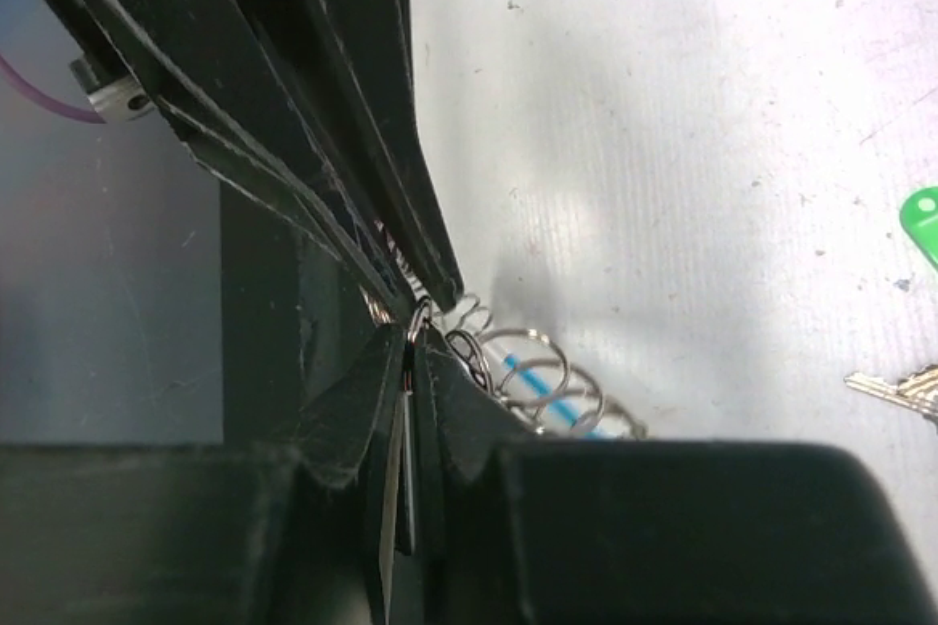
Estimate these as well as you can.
Would the green-tagged key at (917, 216) survive a crop that discards the left half of the image?
A. no
B. yes
B
If the gripper closed right now aiming at the silver key at (914, 392), on which side of the gripper, from the camera's view, would the silver key at (914, 392) be left behind, right or left?
A. left
B. right
B
If the gripper ignored the item closer to the image's top edge, which of the silver key at (914, 392) or the green-tagged key at (917, 216) would it pick?
A. the green-tagged key
B. the silver key
B
If y counts upward from the bottom of the image, does min(y of the silver key at (914, 392), y of the green-tagged key at (917, 216)) equal the y of the silver key at (914, 392)?
A. yes
B. no
A
